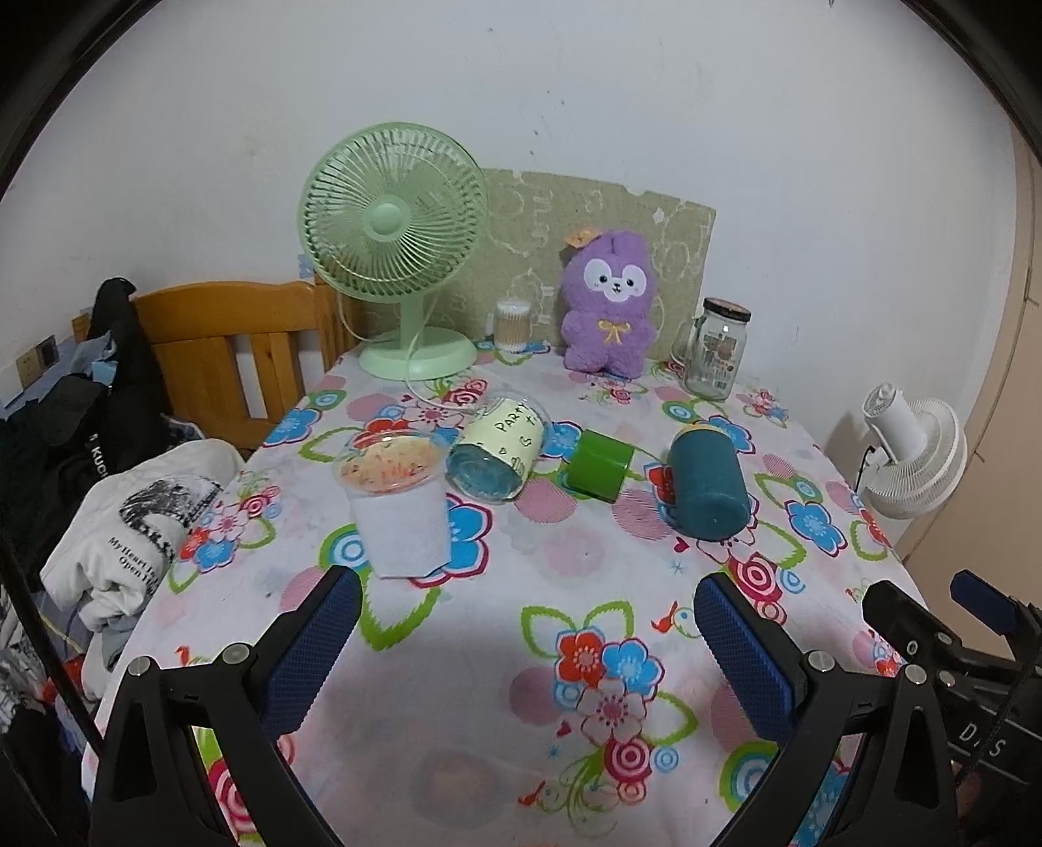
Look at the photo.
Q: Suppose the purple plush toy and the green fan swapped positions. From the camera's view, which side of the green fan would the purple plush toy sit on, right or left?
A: Left.
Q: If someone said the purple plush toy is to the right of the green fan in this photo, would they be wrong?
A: No.
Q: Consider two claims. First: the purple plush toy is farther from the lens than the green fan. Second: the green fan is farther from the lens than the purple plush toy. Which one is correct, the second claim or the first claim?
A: The first claim.
